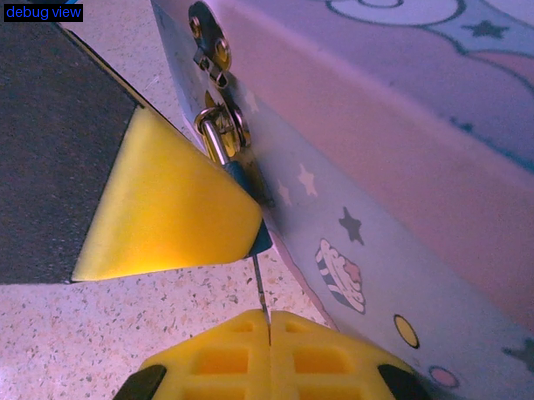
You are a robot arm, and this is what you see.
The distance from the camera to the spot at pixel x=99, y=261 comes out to 6.4 cm.
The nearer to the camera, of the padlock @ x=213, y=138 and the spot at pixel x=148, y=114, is the spot at pixel x=148, y=114.
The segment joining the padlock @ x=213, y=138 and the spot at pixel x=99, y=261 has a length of 4.3 cm.
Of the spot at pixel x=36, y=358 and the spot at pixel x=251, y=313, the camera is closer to the spot at pixel x=251, y=313.
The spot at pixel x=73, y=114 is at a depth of 6.1 cm.
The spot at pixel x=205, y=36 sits 7.4 cm from the camera.
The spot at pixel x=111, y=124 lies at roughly 6.3 cm from the camera.
